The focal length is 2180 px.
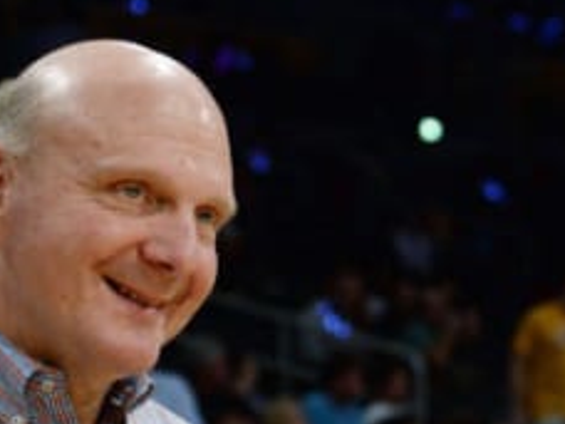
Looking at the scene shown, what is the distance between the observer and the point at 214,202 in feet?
8.01

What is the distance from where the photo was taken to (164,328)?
95.6 inches

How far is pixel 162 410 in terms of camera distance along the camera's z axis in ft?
9.12

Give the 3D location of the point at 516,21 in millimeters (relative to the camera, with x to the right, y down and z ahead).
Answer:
(2227, -1817, 20690)

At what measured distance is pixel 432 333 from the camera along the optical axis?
12538 millimetres

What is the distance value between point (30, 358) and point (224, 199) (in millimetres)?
278

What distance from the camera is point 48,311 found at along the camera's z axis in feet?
7.84

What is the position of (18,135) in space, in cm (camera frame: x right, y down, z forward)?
(-29, -8, 243)

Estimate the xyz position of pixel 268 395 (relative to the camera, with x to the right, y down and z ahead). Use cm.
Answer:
(-8, 101, 1198)

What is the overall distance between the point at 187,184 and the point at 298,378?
9596 millimetres

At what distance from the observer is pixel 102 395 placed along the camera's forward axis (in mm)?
2504

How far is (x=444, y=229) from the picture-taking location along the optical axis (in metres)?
14.8

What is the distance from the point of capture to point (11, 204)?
242cm

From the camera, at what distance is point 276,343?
1268 cm
